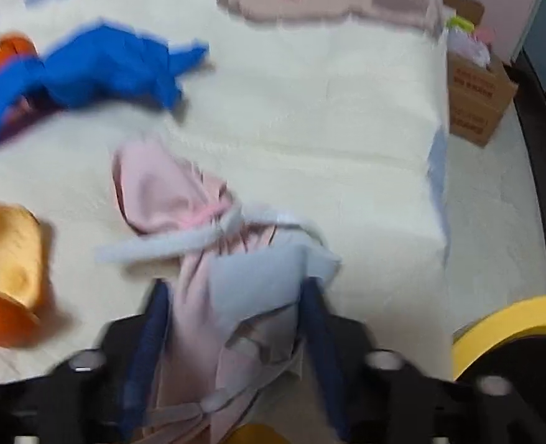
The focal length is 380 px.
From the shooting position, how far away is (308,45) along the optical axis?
212mm

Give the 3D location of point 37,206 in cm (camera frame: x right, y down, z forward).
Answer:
(-10.2, -0.5, 14.3)

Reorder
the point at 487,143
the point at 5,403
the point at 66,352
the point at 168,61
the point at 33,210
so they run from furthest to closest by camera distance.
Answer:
the point at 487,143
the point at 168,61
the point at 33,210
the point at 66,352
the point at 5,403

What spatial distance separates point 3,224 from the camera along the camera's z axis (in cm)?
12.3

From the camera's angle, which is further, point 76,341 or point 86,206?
point 86,206

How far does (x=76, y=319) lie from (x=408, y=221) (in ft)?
0.441

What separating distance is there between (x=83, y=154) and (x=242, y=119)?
0.079m

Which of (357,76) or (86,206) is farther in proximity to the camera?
(357,76)

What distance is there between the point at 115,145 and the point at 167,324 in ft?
0.324

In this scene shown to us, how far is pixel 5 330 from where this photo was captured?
99 mm

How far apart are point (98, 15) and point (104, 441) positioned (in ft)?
0.930

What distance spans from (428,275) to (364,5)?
0.183m

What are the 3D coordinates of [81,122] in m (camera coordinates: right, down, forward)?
(-0.096, -0.049, 0.170)

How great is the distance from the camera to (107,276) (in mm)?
134

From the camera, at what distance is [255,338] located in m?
0.112

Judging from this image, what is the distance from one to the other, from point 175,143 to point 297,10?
0.138m

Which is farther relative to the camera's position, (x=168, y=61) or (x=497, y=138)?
(x=497, y=138)

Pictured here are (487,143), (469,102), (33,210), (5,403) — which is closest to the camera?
(5,403)

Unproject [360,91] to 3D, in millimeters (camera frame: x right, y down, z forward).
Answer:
(46, -66, 186)

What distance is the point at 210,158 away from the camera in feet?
0.552

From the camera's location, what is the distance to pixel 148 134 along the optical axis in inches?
6.76

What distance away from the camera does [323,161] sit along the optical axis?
0.166 metres

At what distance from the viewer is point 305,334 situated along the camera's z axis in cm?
10.7
